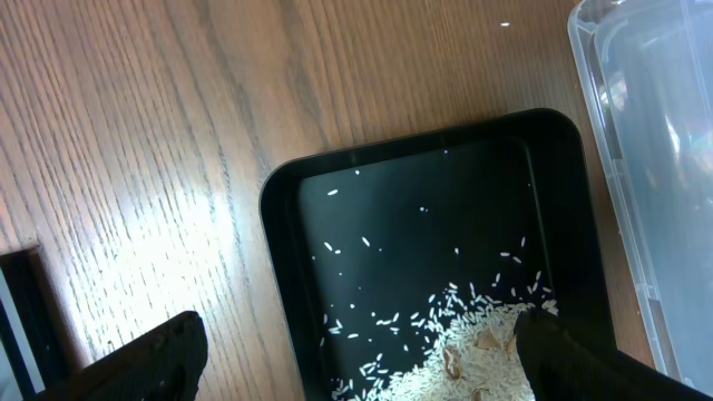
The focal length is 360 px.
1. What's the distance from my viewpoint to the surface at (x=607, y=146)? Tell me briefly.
About 25.4 cm from the camera.
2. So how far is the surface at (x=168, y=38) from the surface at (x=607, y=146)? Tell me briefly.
Approximately 30.4 cm.
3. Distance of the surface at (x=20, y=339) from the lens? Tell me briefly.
Depth: 21.1 cm.
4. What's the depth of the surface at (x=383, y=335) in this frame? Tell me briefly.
Looks like 24.4 cm.
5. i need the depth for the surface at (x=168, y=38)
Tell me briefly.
I'd estimate 22.5 cm.
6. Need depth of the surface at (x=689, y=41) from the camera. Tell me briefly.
Around 24.9 cm.
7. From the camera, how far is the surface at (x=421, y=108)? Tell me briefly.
Close to 24.2 cm.
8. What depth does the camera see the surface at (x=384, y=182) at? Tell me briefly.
It's 23.9 cm away.
